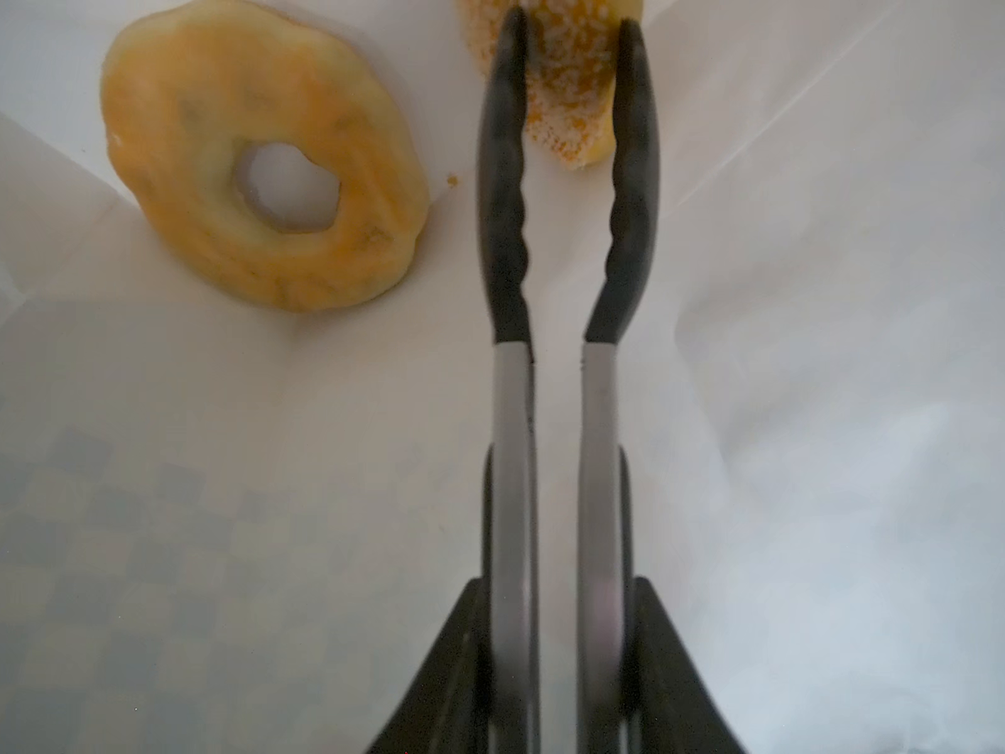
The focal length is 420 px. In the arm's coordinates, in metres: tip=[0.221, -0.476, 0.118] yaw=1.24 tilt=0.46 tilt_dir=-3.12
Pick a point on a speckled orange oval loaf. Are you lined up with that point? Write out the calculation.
Speckled orange oval loaf: at (219, 80)
Where the gripper would land: (553, 608)
Gap right in the picture ≈ -0.120 m
Gap up in the picture ≈ 0.139 m
Picture right, in the arm's axes = (cos(yaw), sin(yaw)) = (cos(1.24), sin(1.24)) = (0.325, 0.946)
Picture up, in the arm's axes = (-sin(yaw), cos(yaw)) = (-0.946, 0.325)
Move = gap right × picture right + gap up × picture up = -0.120 × (0.325, 0.946) + 0.139 × (-0.946, 0.325) = (-0.170, -0.068) m
Goal = tip + move = (0.221, -0.476) + (-0.170, -0.068) = (0.051, -0.544) m
Length of the move = √((-0.170)² + (-0.068)²) = 0.183 m
Lined up (within 0.02 m)? 0.183 ≥ 0.02, so no
